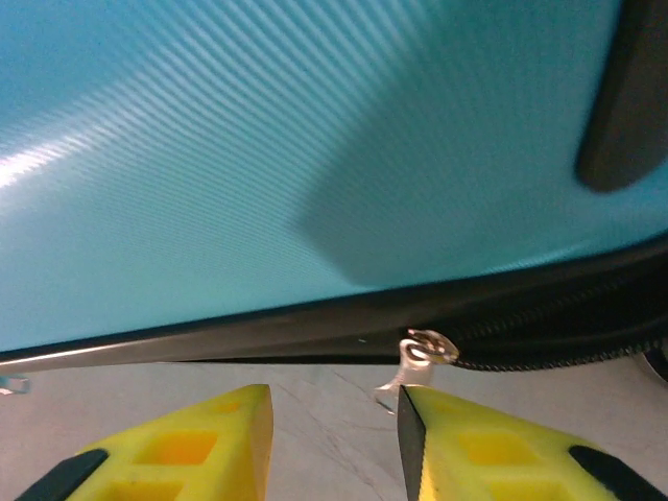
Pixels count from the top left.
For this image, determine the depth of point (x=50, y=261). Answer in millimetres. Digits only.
81

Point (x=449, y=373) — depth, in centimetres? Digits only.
19.5

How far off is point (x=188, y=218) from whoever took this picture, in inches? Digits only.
2.7

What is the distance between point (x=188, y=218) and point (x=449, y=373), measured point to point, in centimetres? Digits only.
16.3

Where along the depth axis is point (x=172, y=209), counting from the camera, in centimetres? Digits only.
6.7

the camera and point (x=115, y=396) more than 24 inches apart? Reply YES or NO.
NO

